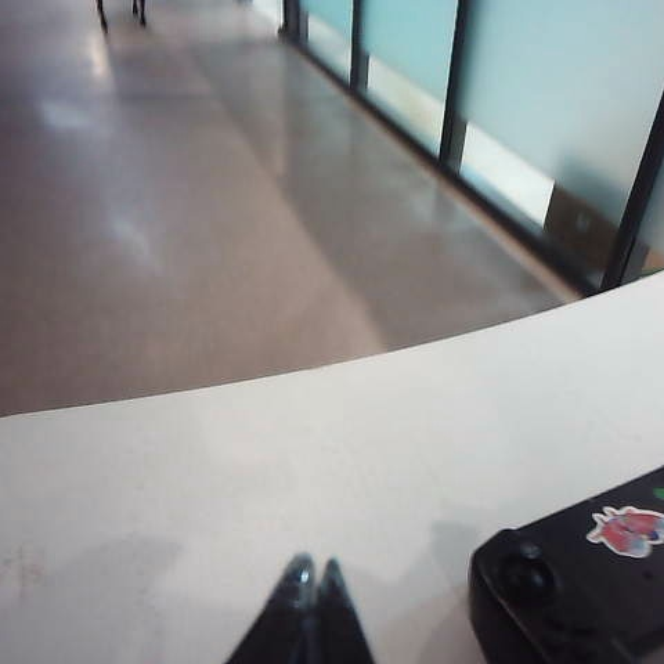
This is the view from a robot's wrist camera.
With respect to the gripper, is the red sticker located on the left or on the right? right
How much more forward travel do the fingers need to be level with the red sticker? 0.185 m
